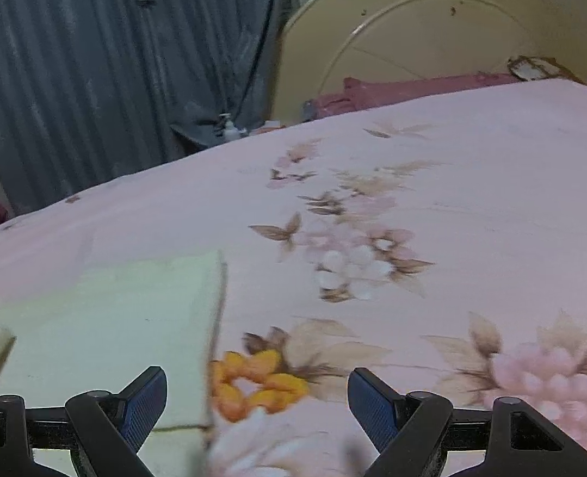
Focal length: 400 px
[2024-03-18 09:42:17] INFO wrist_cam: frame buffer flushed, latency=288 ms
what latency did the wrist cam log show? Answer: the log shows a latency of 288 ms.
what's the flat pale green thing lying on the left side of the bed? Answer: it looks like a piece of folded fabric or clothing.
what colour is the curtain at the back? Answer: dark bluish grey
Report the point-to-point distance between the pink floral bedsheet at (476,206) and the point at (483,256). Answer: Straight line: 2.9 inches.
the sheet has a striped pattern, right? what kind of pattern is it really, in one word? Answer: floral
